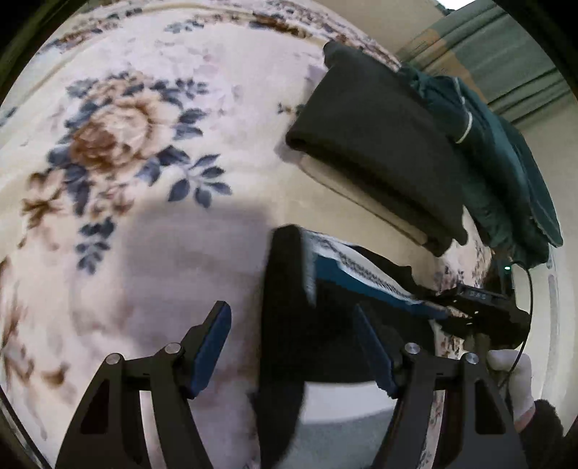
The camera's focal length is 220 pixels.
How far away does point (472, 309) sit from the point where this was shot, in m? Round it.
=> 0.19
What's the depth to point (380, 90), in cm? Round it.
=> 19
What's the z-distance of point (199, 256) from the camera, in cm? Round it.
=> 14
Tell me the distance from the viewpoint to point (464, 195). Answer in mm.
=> 447
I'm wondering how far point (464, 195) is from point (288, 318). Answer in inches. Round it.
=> 23
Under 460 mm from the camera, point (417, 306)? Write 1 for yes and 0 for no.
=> 1
